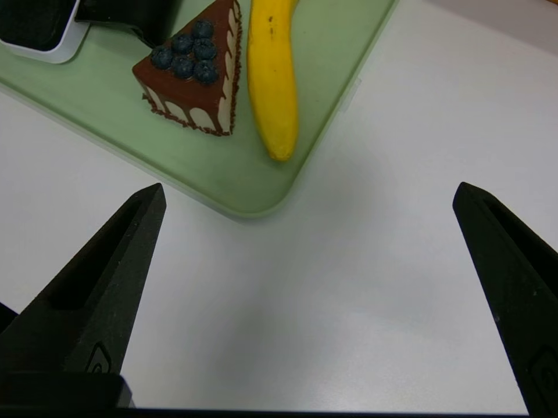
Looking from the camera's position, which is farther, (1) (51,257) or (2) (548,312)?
(1) (51,257)

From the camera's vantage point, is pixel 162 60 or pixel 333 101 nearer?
pixel 162 60

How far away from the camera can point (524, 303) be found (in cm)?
8.0

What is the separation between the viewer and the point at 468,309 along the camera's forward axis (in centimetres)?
26.1

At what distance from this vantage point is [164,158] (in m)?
0.29

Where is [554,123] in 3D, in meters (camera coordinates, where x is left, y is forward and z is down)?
(-0.205, 0.280, -0.064)

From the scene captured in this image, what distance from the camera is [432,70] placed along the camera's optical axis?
0.29 meters

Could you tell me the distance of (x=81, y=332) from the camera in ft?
0.21

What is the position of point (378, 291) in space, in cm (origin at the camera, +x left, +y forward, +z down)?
(-7.0, 26.6, 5.8)

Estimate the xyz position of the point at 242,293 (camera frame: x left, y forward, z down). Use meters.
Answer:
(0.027, 0.271, 0.061)

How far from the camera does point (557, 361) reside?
70 mm

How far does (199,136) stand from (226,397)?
7.52 inches

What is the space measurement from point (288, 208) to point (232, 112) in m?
0.08

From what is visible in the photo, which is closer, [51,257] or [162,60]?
[162,60]

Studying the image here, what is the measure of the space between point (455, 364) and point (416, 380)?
0.03 meters

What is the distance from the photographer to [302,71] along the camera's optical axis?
296 mm

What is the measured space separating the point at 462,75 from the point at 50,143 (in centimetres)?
32.8

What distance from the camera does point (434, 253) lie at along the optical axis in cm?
26.8

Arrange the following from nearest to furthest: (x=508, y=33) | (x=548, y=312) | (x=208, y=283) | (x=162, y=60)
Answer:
(x=548, y=312) → (x=162, y=60) → (x=208, y=283) → (x=508, y=33)

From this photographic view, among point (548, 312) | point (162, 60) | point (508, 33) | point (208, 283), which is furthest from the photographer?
point (508, 33)

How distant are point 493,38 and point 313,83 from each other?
14.6 centimetres

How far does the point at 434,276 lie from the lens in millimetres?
266

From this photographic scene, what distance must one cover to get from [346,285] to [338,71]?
0.538ft
